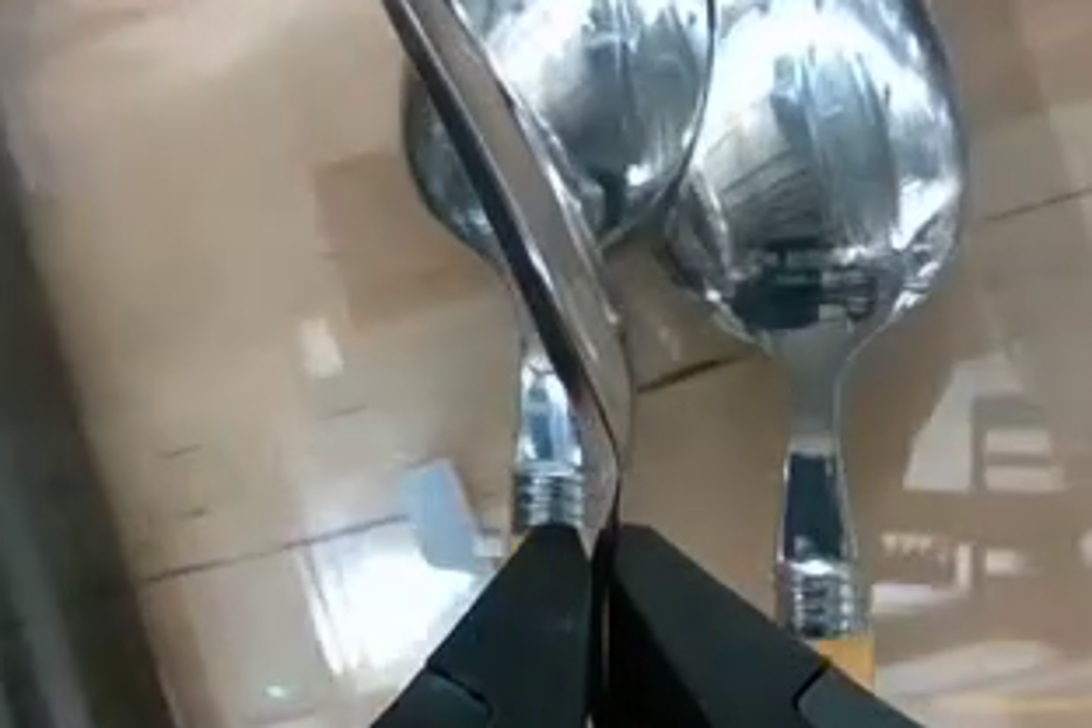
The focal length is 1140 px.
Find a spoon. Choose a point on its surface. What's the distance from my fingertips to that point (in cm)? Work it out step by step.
Where the fingertips would meet: at (595, 581), depth ~ 11.0 cm
Spoon: at (820, 197), depth ~ 13.6 cm
Ahead = object depth - fingertip depth = 13.6 - 11.0 = 2.6 cm
Right of the fingertips ~ 3.0 cm
Down from the fingertips ~ -4.1 cm
Total distance = sqrt(ahead**2 + right**2 + down**2) = sqrt(2.6**2 + 3.0**2 + (-4.1)**2) = 5.7 cm
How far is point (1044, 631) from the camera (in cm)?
15.1
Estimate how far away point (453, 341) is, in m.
0.166
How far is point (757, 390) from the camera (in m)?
0.156
